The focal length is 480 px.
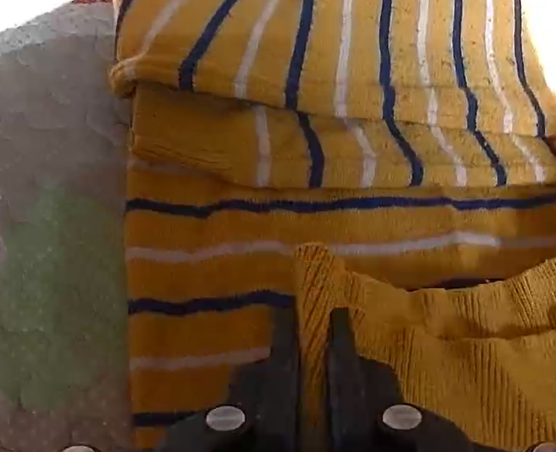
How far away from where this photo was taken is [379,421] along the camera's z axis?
0.257ft

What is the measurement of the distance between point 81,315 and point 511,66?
0.236m

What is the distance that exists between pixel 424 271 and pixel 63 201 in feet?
0.471

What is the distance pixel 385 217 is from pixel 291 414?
0.116 metres

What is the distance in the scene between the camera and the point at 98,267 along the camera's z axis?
0.559 ft

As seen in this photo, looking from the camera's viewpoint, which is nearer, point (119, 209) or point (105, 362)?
point (105, 362)

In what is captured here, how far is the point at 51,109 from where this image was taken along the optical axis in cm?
19.9

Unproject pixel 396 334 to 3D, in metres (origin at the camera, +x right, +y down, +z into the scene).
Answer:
(0.037, 0.035, 0.148)

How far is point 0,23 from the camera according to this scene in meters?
0.218

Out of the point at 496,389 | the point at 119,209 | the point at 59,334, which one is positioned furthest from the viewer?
the point at 119,209

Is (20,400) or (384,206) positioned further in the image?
(384,206)

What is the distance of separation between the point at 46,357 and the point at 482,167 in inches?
7.48

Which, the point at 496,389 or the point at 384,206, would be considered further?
the point at 384,206

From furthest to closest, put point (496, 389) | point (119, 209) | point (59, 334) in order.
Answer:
point (119, 209) → point (59, 334) → point (496, 389)

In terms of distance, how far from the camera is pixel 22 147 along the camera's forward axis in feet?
0.620

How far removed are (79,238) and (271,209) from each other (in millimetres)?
75

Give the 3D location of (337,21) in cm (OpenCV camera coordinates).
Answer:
(2.8, -9.9, 21.7)

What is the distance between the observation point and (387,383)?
9.5 centimetres

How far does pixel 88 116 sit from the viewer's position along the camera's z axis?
20.0cm

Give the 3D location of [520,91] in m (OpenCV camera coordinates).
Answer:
(0.124, -0.068, 0.218)

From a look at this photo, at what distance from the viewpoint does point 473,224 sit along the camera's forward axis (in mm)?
185

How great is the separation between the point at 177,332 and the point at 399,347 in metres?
0.072

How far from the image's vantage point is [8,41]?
0.702 feet
